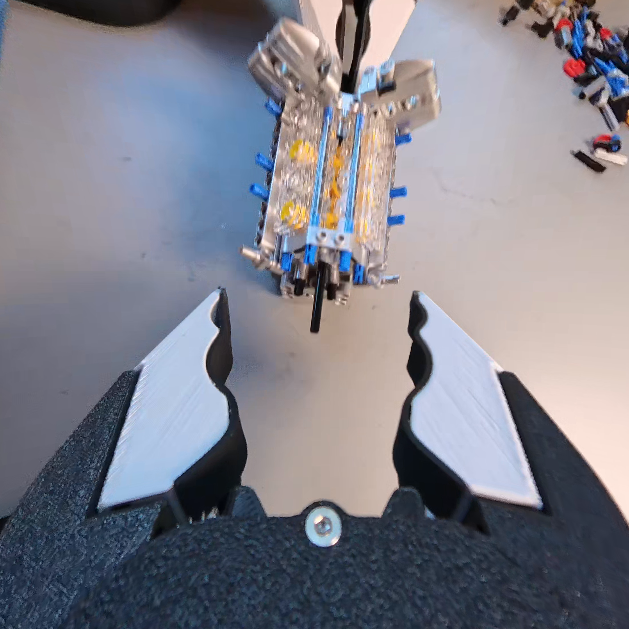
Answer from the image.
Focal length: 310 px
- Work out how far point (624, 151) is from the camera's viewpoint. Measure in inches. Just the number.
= 9.3
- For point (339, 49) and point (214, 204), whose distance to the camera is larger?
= point (214, 204)
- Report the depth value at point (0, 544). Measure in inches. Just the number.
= 2.1
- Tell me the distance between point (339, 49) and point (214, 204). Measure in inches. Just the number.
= 4.4
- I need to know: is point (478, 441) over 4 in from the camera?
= no
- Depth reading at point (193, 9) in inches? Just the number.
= 10.1
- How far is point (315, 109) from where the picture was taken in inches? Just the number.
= 6.1
